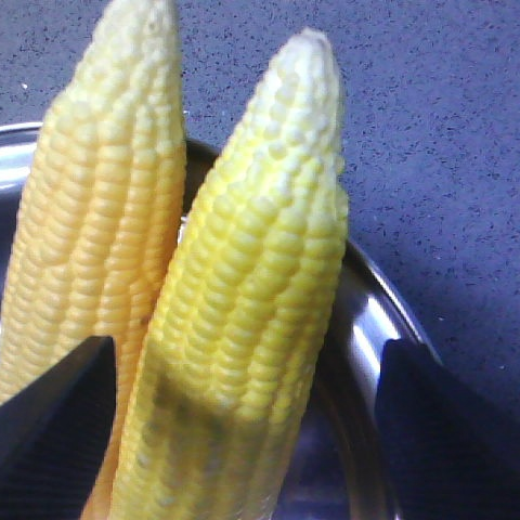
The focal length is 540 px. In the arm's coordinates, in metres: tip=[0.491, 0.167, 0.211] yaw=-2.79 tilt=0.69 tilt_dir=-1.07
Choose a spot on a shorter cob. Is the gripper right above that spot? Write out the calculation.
Shorter cob: pixel (241, 322)
Where the gripper would land: (256, 383)
Offset right in the image ≈ -0.002 m
Offset up in the image ≈ 0.014 m
Image right, in the arm's axes = (cos(yaw), sin(yaw)) = (cos(-2.79), sin(-2.79)) = (-0.939, -0.344)
Image up, in the arm's axes = (-sin(yaw), cos(yaw)) = (0.344, -0.939)
Move = offset right · image right + offset up · image up = -0.002 · (-0.939, -0.344) + 0.014 · (0.344, -0.939) = (0.007, -0.012) m
Target = tip + move = (0.491, 0.167) + (0.007, -0.012) = (0.498, 0.155) m
Distance to move = √(0.007² + (-0.012)²) = 0.014 m
Lined up (within 0.02 m)? 0.014 < 0.02, so yes
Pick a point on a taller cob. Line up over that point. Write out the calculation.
Taller cob: pixel (101, 205)
Where the gripper would land: (256, 383)
Offset right in the image ≈ -0.039 m
Offset up in the image ≈ 0.043 m
Image right, in the arm's axes = (cos(yaw), sin(yaw)) = (cos(-2.79), sin(-2.79)) = (-0.939, -0.344)
Image up, in the arm's axes = (-sin(yaw), cos(yaw)) = (0.344, -0.939)
Move = offset right · image right + offset up · image up = -0.039 · (-0.939, -0.344) + 0.043 · (0.344, -0.939) = (0.051, -0.027) m
Target = tip + move = (0.491, 0.167) + (0.051, -0.027) = (0.542, 0.140) m
Distance to move = √(0.051² + (-0.027)²) = 0.058 m
Lined up before moving (within 0.02 m)? 0.058 ≥ 0.02, so no
